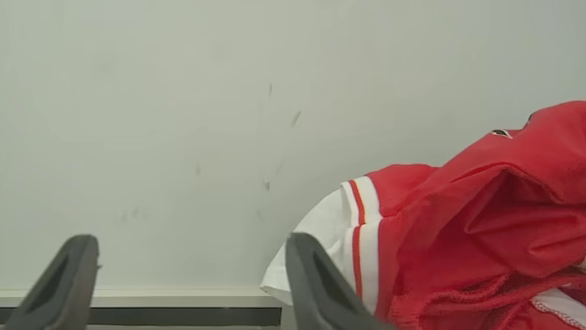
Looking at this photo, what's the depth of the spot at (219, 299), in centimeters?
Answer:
67.6 cm
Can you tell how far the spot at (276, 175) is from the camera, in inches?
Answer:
24.0 in
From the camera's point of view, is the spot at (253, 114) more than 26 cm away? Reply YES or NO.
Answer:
YES
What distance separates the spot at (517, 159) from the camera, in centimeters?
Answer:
22.5 cm
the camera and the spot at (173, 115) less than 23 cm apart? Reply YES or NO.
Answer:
NO
